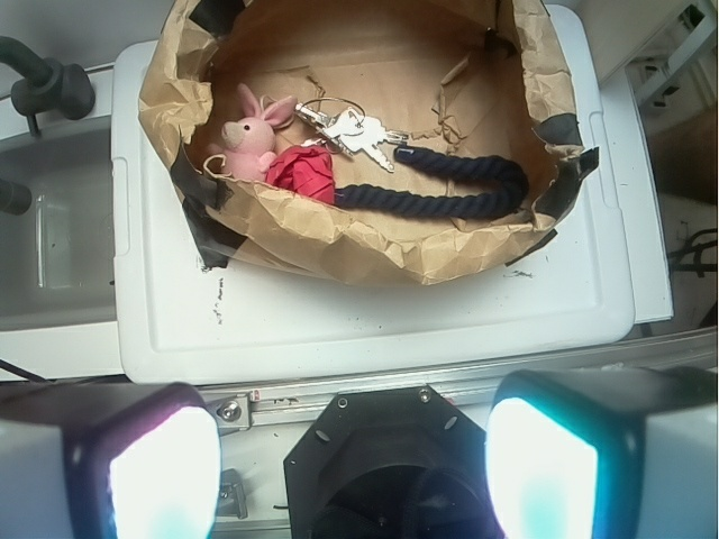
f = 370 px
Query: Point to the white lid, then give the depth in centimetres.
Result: <371, 326>, 29.7cm
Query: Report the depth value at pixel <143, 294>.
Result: ~30.2cm
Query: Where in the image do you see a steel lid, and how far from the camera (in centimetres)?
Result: not in this picture
